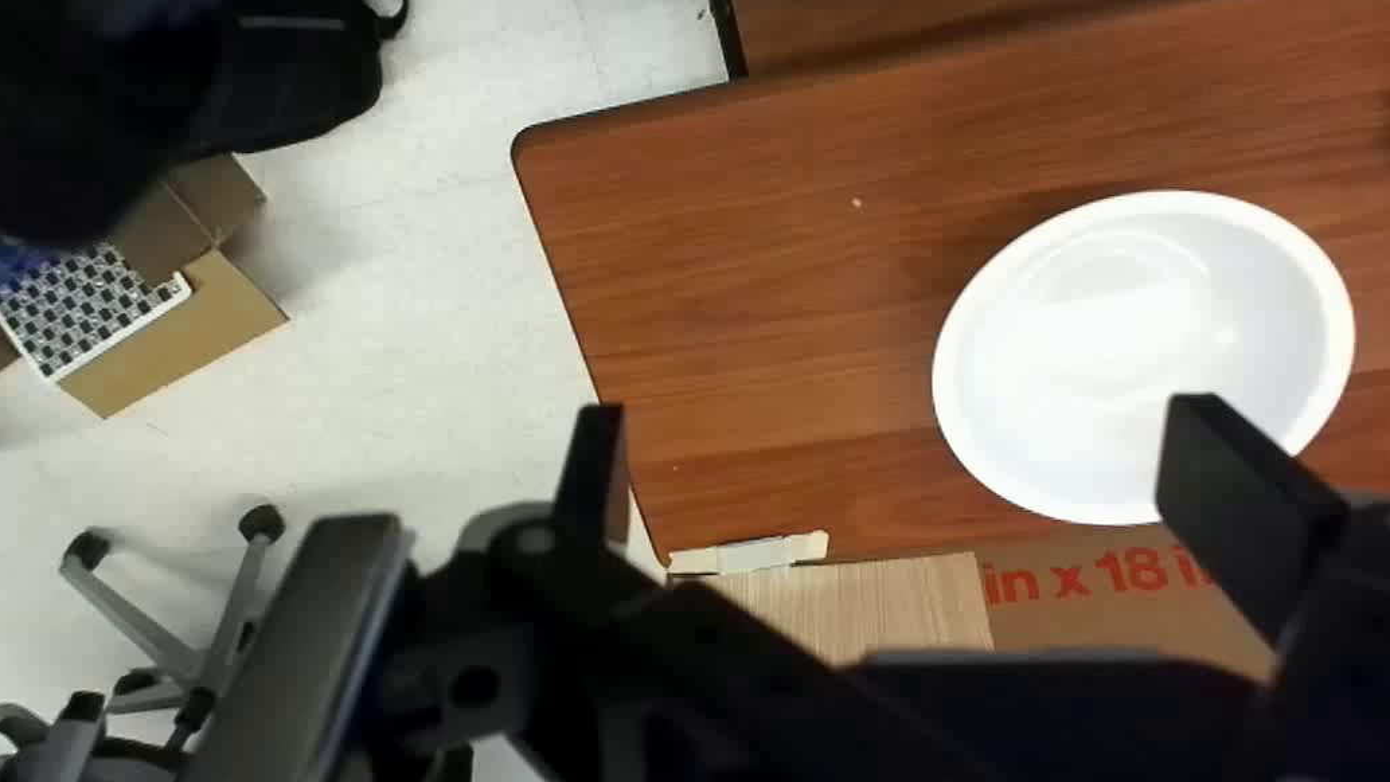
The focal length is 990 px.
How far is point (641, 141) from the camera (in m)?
0.567
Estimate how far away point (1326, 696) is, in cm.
8.1
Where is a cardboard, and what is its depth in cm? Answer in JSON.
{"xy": [1088, 587], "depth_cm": 68.9}
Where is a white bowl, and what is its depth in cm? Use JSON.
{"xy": [1166, 292], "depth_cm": 57.1}
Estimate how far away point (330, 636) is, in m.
0.097
